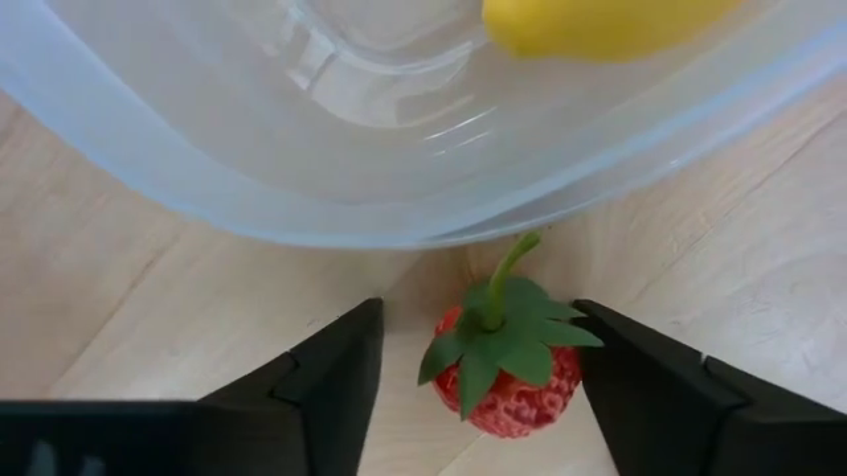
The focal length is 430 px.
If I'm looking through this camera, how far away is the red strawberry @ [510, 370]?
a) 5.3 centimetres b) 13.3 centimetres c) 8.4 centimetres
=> c
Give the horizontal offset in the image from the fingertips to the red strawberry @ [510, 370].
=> Right by 0.6 centimetres
